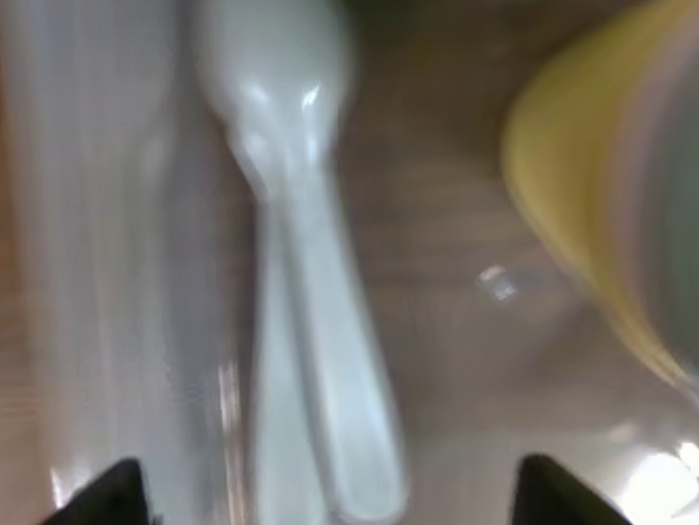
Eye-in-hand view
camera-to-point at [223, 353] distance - 20 centimeters
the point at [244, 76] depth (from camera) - 18 centimeters
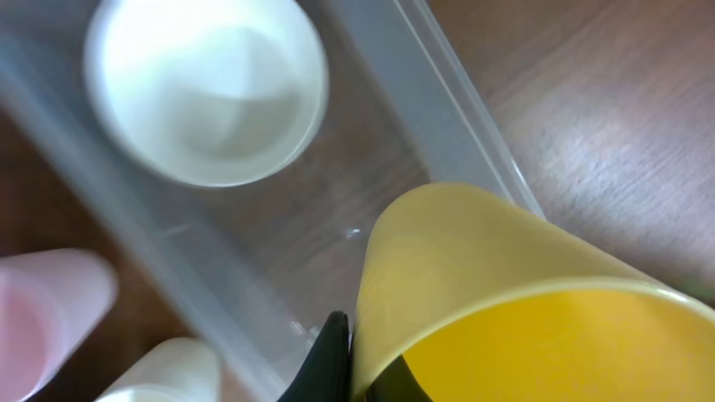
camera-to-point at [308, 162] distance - 28 centimeters
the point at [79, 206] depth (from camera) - 26 centimeters
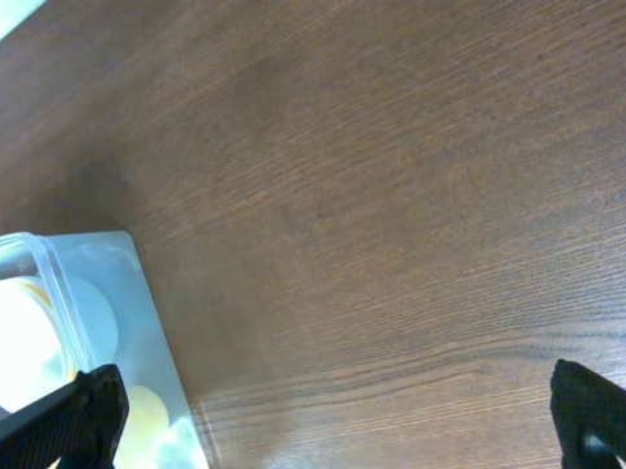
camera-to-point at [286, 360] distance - 35 centimeters
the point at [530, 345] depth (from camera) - 28 centimeters
